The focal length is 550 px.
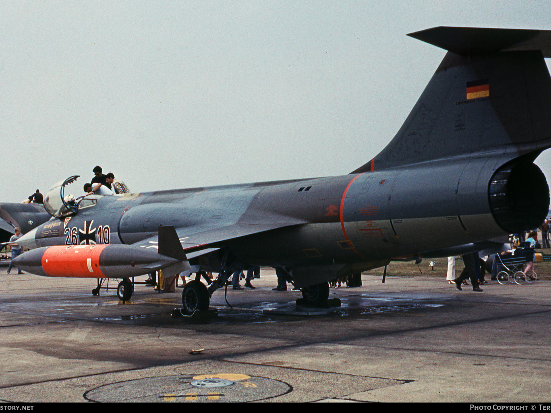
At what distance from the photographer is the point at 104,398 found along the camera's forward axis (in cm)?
431

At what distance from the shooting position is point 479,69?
8286 millimetres

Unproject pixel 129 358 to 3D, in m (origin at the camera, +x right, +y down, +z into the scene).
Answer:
(-1.63, 1.70, 6.14)

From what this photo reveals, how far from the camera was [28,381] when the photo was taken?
5.04 metres

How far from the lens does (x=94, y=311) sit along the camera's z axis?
11.3 m

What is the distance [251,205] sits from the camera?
10895 millimetres

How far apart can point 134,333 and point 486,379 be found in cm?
527

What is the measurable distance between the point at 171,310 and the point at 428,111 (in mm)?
6554

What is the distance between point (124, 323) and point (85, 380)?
4.57 meters

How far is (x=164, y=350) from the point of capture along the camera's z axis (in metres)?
6.69

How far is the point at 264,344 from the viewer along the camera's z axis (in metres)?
6.93

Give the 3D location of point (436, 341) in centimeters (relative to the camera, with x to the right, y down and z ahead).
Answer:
(202, 170, 690)

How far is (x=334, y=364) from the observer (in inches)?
220

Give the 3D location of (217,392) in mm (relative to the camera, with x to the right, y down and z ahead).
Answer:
(-468, 1508, 4450)

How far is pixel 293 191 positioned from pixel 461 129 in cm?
329

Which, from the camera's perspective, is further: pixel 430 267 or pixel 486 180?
pixel 430 267

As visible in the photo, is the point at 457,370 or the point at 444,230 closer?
the point at 457,370

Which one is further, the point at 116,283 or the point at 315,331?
the point at 116,283

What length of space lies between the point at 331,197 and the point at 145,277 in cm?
1579

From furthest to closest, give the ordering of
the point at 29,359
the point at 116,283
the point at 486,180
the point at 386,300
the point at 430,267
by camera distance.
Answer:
1. the point at 430,267
2. the point at 116,283
3. the point at 386,300
4. the point at 486,180
5. the point at 29,359

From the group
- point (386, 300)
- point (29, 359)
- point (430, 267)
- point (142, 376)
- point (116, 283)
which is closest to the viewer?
point (142, 376)

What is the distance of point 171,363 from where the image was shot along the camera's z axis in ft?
19.0

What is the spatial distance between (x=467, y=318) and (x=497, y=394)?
5022mm
